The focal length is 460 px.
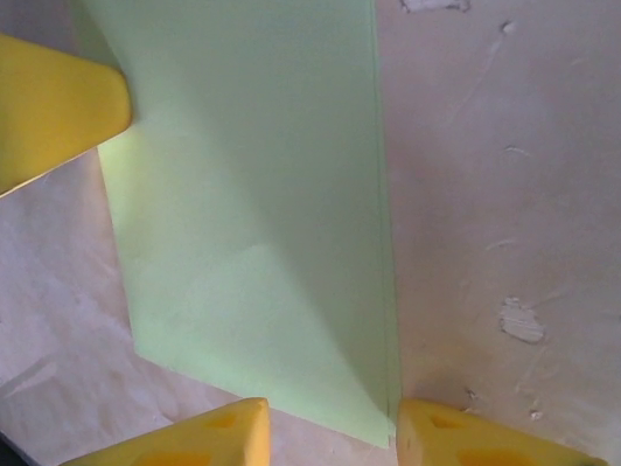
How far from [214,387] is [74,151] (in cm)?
7.4

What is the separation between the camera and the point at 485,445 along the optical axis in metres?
0.068

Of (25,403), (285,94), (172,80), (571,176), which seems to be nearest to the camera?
(571,176)

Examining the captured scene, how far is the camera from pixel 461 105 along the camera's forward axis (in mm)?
72

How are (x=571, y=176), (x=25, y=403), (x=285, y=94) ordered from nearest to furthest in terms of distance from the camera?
(x=571, y=176)
(x=285, y=94)
(x=25, y=403)

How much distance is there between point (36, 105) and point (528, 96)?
0.326ft

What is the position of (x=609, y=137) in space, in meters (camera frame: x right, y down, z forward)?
(0.041, -0.013, 0.060)

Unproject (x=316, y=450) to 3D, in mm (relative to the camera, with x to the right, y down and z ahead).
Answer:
(2, 54, 112)

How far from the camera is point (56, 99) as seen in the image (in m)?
0.107

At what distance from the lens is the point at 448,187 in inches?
3.00

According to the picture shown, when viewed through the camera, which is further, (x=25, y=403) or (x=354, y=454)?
(x=25, y=403)

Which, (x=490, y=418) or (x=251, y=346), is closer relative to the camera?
(x=490, y=418)

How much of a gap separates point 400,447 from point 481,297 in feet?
0.113

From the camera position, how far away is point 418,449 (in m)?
0.072

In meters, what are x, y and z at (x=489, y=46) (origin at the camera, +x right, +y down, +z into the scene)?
(0.027, -0.028, 0.068)

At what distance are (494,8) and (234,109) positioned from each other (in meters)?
0.058

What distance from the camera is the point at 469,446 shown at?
2.69 inches

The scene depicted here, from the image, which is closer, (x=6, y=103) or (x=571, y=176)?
(x=571, y=176)

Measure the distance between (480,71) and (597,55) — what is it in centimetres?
1.6

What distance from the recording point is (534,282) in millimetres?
71

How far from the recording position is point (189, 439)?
7.2 cm

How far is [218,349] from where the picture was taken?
128mm

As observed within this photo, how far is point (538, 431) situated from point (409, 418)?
0.87 inches
